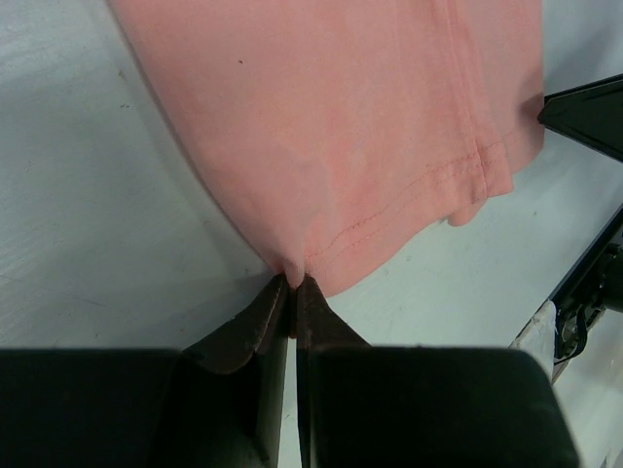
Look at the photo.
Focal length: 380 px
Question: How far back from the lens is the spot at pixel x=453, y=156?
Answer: 18.4 centimeters

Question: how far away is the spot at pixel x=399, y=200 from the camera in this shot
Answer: 17.0 centimeters

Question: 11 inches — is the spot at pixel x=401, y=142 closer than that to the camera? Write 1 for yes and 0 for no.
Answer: 1

